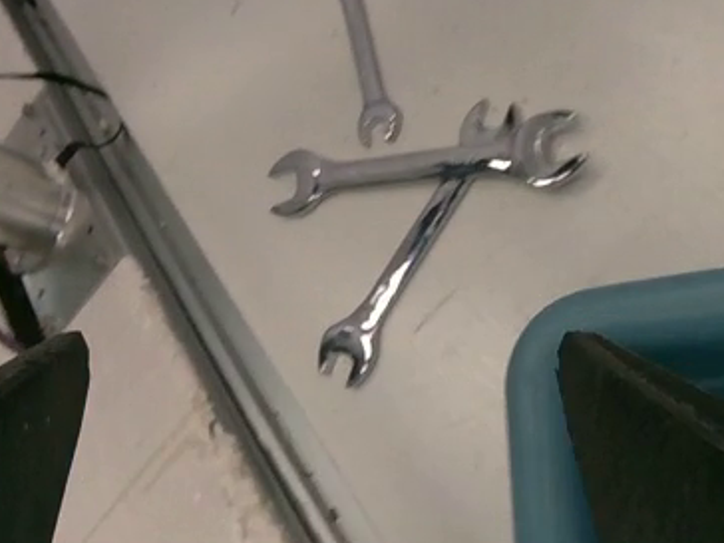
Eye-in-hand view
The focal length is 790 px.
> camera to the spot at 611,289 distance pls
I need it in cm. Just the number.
23.4
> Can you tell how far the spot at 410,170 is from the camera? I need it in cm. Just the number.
39.0
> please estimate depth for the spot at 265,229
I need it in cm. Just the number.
44.1
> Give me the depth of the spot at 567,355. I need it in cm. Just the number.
14.5
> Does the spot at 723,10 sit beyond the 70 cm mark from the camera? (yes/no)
no
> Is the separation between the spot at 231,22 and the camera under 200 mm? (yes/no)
no
